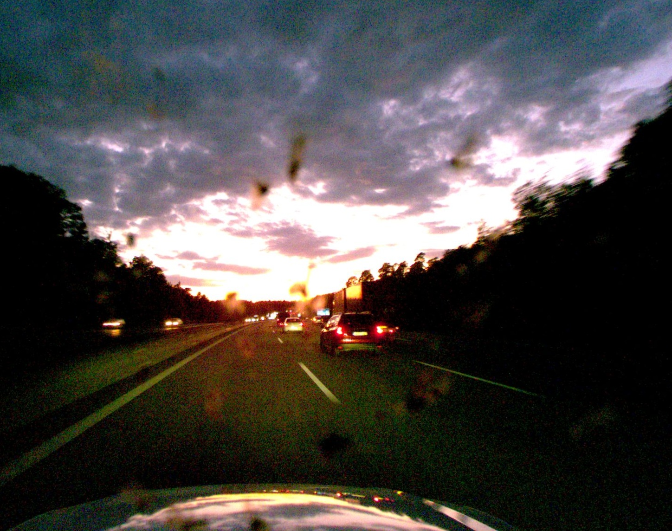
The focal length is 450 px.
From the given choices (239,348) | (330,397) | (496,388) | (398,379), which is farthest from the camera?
(239,348)

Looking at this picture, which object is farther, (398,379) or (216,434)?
(398,379)

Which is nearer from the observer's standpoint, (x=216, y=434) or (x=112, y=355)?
(x=216, y=434)

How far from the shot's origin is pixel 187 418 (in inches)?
250

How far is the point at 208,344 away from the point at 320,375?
1451 centimetres

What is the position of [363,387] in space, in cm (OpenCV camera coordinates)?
(59, 256, 967)

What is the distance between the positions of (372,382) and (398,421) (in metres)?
3.80

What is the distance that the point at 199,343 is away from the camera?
2468 centimetres

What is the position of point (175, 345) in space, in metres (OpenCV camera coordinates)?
(-6.82, 3.33, 18.30)

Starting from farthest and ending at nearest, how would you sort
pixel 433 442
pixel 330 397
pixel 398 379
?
pixel 398 379 → pixel 330 397 → pixel 433 442

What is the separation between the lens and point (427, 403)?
8017mm

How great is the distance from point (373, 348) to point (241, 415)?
29.0ft

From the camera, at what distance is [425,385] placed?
395 inches

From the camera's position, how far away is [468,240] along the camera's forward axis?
77.4 m

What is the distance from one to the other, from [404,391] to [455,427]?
111 inches

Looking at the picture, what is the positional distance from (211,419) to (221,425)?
0.44m

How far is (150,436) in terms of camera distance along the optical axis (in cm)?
528

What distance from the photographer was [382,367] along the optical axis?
1317cm

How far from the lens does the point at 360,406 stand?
25.1 ft

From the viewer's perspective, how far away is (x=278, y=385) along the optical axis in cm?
967

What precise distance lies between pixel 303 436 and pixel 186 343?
16786mm

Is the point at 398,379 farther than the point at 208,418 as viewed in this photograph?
Yes

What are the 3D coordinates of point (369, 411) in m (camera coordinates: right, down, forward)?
(0.55, 2.29, 7.23)
